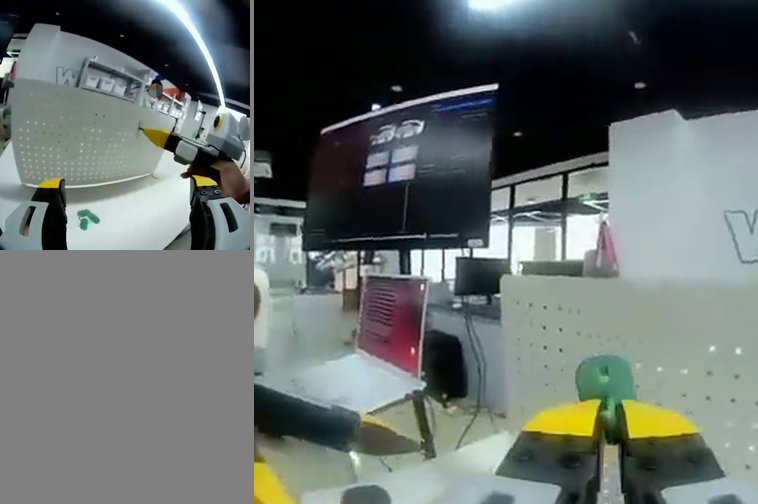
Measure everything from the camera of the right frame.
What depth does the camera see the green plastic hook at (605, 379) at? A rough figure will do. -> Depth: 5in.
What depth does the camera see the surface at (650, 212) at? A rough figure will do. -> Depth: 102in.
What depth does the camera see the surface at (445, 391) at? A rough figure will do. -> Depth: 96in.
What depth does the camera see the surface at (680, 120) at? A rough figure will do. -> Depth: 96in.
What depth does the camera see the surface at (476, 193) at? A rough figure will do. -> Depth: 24in.
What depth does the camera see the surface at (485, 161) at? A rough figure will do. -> Depth: 24in.
